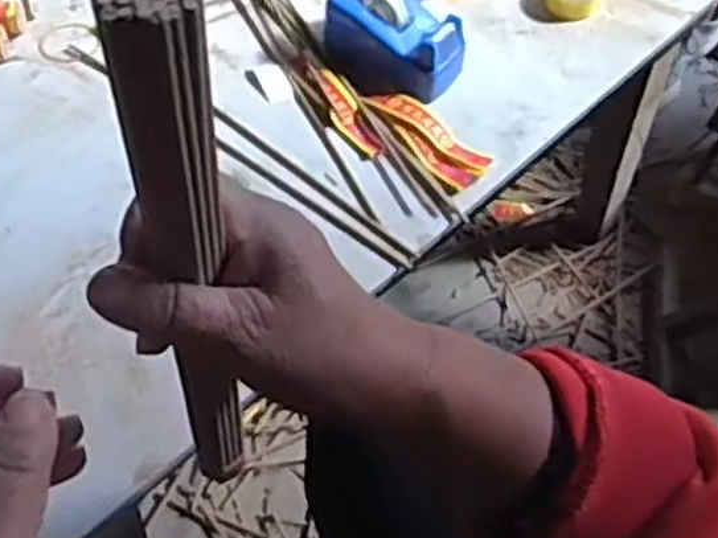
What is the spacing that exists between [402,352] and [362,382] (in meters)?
0.018

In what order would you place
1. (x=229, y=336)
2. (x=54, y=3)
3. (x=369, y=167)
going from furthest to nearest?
(x=54, y=3)
(x=369, y=167)
(x=229, y=336)

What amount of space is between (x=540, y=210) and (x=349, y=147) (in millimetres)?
546

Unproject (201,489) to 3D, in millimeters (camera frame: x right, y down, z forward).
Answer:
(-159, 220, 962)

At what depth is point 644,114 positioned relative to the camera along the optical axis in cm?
94.5

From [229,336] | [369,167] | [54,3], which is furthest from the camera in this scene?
[54,3]

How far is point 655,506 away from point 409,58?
1.323ft

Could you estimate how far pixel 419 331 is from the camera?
34.5cm

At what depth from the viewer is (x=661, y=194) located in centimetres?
118.8

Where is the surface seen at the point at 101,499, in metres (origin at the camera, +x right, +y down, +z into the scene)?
(-0.142, 0.125, 0.523)

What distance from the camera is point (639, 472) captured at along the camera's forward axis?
0.330 meters

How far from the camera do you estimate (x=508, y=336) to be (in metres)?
1.063

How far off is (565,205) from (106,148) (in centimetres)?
65.8

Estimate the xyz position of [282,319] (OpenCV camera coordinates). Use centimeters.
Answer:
(-2.6, 1.6, 31.2)

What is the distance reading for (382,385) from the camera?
1.058 feet

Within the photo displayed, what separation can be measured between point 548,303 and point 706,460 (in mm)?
751

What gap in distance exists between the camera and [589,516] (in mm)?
329

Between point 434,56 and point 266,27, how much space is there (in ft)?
0.466

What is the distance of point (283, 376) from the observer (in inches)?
12.45

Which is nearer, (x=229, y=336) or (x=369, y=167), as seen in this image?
(x=229, y=336)

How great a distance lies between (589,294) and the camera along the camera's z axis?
3.606ft
